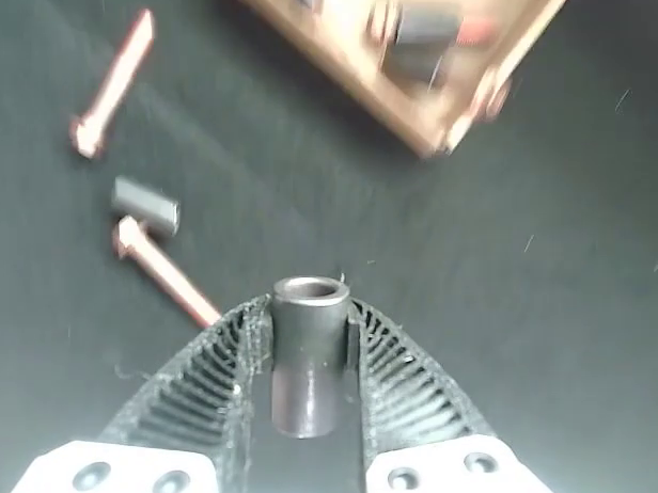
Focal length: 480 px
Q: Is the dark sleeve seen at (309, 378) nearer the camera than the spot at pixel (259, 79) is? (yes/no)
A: Yes.
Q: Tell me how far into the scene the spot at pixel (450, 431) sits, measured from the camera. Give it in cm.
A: Measured from the camera, the spot at pixel (450, 431) is 8.5 centimeters away.
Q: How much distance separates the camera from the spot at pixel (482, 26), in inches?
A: The depth of the spot at pixel (482, 26) is 11.1 inches.
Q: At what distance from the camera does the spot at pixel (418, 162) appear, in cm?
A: Seen from the camera, the spot at pixel (418, 162) lies at a depth of 28.1 centimeters.
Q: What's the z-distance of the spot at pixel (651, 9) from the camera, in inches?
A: Measured from the camera, the spot at pixel (651, 9) is 11.5 inches away.
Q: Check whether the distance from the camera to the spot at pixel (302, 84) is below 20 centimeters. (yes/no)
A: No.
